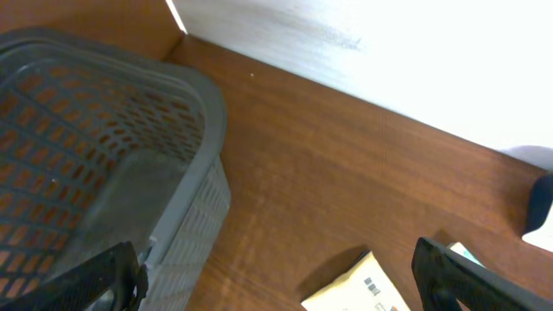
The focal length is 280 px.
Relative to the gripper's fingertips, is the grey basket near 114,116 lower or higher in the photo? Higher.
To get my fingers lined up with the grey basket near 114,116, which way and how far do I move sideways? 25.6 cm left.
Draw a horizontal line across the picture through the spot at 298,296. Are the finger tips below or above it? Above.
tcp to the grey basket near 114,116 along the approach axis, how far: 34.8 cm.
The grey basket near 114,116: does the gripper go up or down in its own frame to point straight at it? Down.
